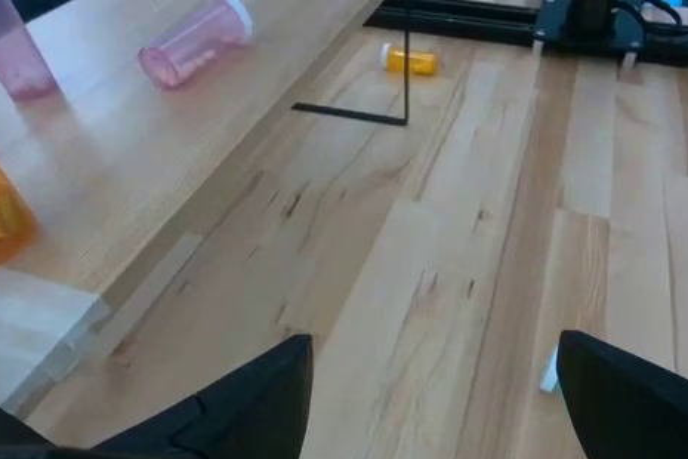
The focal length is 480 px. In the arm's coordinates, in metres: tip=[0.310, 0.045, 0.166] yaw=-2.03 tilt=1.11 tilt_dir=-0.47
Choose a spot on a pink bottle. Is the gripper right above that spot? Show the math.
Pink bottle: pixel (3, 37)
Where the gripper would land: below the image
Gap right in the image ≈ -0.189 m
Gap up in the image ≈ 0.169 m
Image right, in the arm's axes = (cos(yaw), sin(yaw)) = (cos(-2.03), sin(-2.03)) = (-0.443, -0.896)
Image up, in the arm's axes = (-sin(yaw), cos(yaw)) = (0.896, -0.443)
Move = gap right * image right + gap up * image up = -0.189 * (-0.443, -0.896) + 0.169 * (0.896, -0.443) = (0.235, 0.094) m
Target = tip + move = (0.310, 0.045) + (0.235, 0.094) = (0.545, 0.139) m
Distance to move = sqrt(0.235^2 + 0.094^2) = 0.253 m
Lined up (within 0.02 m)? 0.253 >= 0.02, so no
